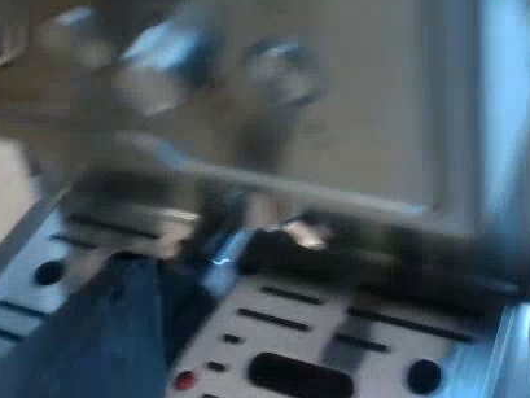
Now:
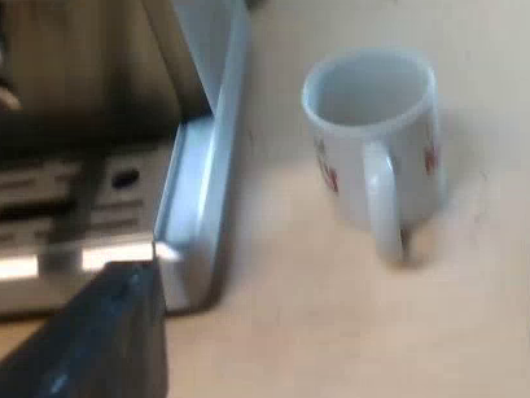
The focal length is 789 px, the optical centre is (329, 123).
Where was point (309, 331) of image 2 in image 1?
out of view
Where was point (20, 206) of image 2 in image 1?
[284, 365]
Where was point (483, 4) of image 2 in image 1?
out of view
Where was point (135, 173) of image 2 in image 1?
[438, 373]
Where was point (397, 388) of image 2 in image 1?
out of view
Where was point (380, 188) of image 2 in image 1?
out of view
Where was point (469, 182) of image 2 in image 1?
out of view
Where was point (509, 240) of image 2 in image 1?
out of view
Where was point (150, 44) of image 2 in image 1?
[512, 206]
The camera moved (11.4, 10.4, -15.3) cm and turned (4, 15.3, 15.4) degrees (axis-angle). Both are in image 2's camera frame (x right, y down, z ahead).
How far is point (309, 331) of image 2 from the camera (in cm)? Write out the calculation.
Match in image 1: out of view, so can't triangulate
Depth by eye ≈ 46.7 cm
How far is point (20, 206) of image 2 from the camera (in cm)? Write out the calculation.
Match in image 1: (284, 365)
Lens distortion: small
Without the rotation = (284, 365) rotated by (-4, -15.3, -15.4) degrees = (143, 471)
Disparity in y = 471 - 206 = 265 px
Pixels from centre = 471 - 123 = 348 px
Depth = (focal length * move down - pixels from centre * move ahead) / disparity = (789 * 10.4 - 348 * (-15.3)) / 265 = (8205.6 - (-5324.4)) / 265 = 13530 / 265 = 51.1 cm
